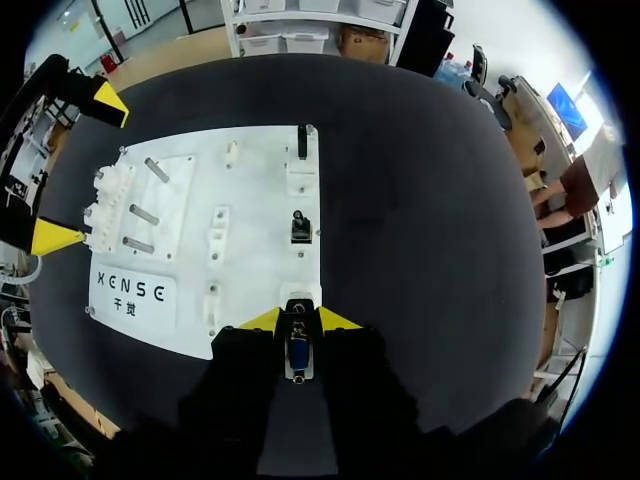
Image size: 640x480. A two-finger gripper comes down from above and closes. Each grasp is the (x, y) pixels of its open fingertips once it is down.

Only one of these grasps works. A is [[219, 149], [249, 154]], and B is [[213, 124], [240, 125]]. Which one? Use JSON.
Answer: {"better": "A", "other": "misses"}

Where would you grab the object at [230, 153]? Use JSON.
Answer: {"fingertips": [[217, 154], [247, 155]]}

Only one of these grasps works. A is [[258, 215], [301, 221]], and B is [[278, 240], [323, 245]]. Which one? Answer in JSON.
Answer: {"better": "B", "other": "finger_hits_object"}

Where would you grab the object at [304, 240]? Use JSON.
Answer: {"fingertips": [[279, 231], [322, 231]]}

